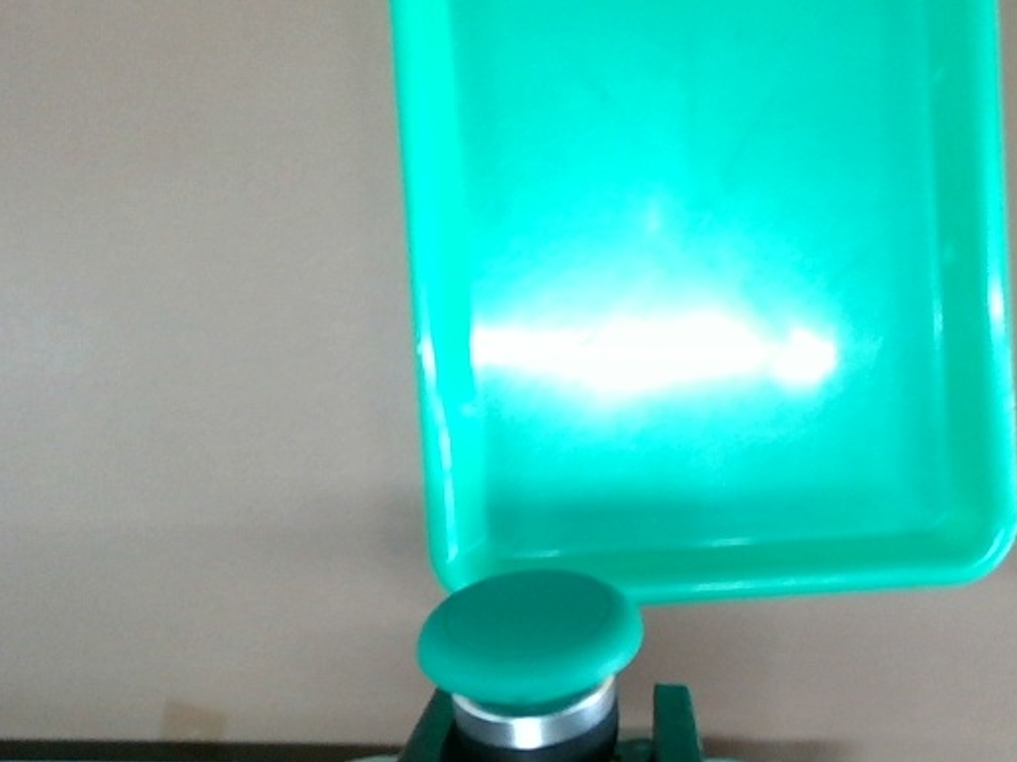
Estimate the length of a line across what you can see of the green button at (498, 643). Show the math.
Actual span ≈ 3.8 cm
Edges: (420, 651), (640, 629)
Span in pixels = √((640 - 420)² + (651 - 629)²) = 221 px
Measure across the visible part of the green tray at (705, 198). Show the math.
Actual span ≈ 25.0 cm
Edges: (414, 294), (1006, 270)
Span in pixels = √((1006 - 414)² + (294 - 270)²) = 592 px
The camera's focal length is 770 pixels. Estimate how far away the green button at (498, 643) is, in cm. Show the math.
Depth = focal length × actual span / span in pixels = 770 × 3.8 / 221 = 13.2 cm
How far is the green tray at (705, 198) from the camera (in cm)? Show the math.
Depth = focal length × actual span / span in pixels = 770 × 25.0 / 592 = 32.5 cm
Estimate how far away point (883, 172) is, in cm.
34.1
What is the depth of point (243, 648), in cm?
35.4
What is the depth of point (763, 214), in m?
0.342
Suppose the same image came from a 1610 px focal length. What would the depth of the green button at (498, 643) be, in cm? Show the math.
Depth = focal length × actual span / span in pixels = 1610 × 3.8 / 221 = 27.7 cm
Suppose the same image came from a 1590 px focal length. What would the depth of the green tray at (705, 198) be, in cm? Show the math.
Depth = focal length × actual span / span in pixels = 1590 × 25.0 / 592 = 67.1 cm
